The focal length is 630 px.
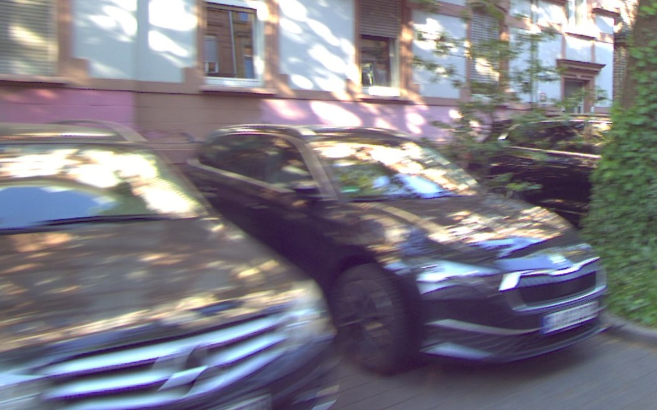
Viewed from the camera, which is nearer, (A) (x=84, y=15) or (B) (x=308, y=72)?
(A) (x=84, y=15)

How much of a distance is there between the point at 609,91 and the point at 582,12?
11867 mm

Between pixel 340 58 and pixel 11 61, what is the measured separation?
18.4 ft

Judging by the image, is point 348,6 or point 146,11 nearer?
point 146,11

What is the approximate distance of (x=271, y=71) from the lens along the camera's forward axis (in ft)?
37.1

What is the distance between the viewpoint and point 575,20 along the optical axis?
16.5m

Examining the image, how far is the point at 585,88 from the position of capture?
6.40 m

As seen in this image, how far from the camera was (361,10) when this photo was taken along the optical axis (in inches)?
496

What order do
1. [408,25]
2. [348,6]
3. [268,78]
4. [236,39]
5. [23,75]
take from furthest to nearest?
1. [236,39]
2. [408,25]
3. [348,6]
4. [268,78]
5. [23,75]

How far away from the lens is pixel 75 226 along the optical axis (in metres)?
3.19

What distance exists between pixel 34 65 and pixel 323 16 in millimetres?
5029

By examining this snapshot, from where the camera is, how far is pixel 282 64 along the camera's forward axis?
1144 cm

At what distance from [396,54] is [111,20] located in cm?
594

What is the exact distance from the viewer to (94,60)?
9471 millimetres

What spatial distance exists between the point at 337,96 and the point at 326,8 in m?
1.63

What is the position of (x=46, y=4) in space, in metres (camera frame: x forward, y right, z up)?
(9.20, -3.99, 2.76)

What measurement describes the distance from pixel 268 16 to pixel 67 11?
336cm

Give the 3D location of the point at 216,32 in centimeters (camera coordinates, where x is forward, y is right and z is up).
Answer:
(1516, -266, 398)

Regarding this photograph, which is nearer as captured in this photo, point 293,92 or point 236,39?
point 293,92

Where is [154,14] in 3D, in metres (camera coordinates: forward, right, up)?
(10.03, -2.72, 2.89)

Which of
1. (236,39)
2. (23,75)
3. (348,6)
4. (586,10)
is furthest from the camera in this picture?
(586,10)

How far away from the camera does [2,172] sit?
229 inches

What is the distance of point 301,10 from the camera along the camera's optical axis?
11.5 m
